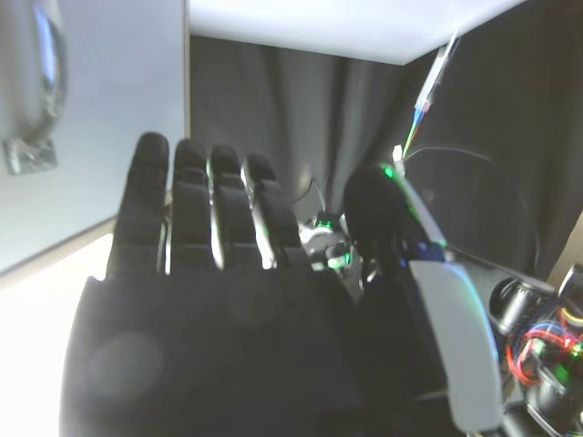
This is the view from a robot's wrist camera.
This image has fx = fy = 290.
> How far does the camera sit from the surface at (361, 122)?
32.2 inches.
> is the camera less than 10 inches away from the surface at (17, 93)
Yes.
> Find which of the surface at (4, 181) and the surface at (398, 86) lies farther from the camera.
The surface at (398, 86).
